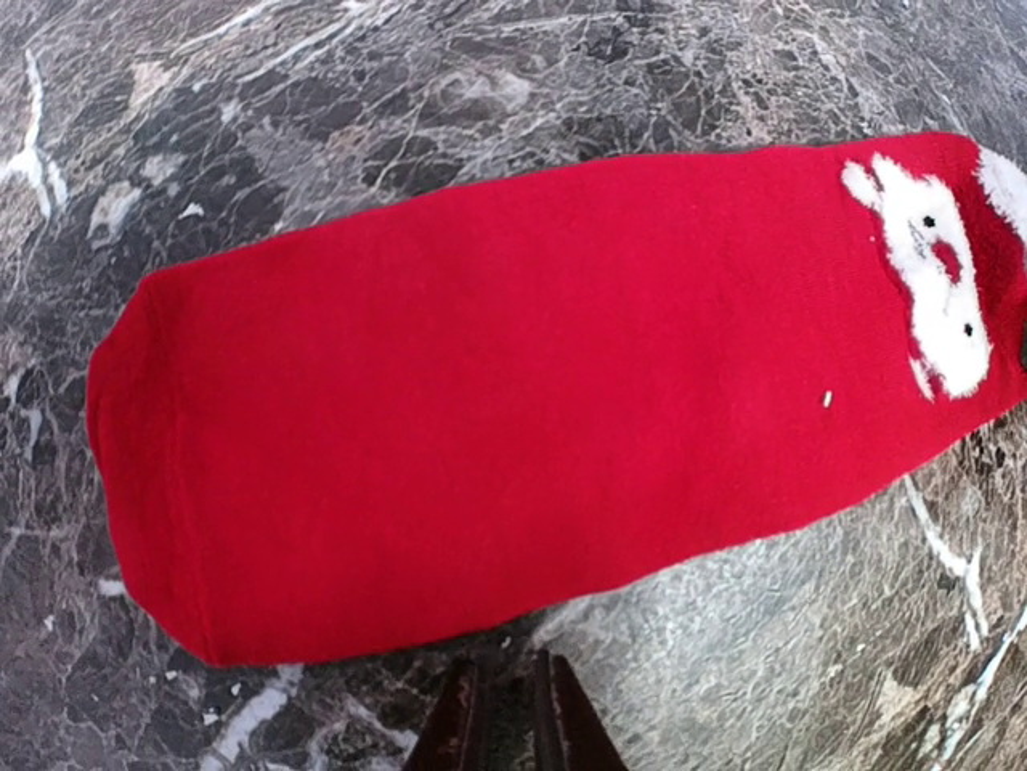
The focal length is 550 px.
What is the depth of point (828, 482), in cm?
10.0
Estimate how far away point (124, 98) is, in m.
0.102
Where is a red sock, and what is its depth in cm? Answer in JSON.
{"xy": [446, 413], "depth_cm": 9.4}
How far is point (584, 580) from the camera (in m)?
0.095
